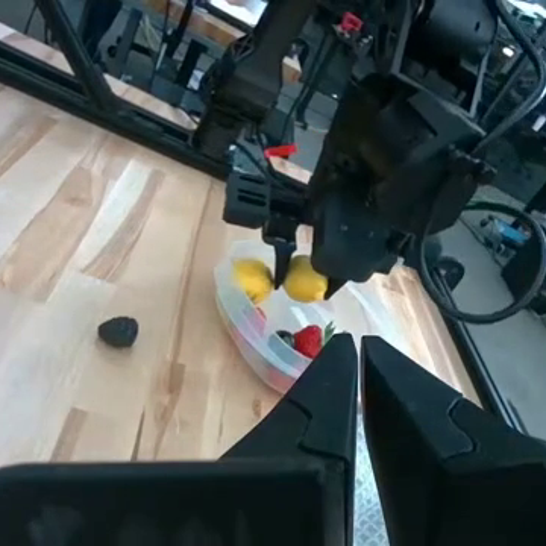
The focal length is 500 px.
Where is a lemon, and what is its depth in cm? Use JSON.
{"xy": [305, 282], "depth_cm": 42.5}
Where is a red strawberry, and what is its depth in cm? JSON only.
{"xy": [310, 334], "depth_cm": 43.7}
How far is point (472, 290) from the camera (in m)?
3.316
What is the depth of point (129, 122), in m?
0.621
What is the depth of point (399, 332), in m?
0.590
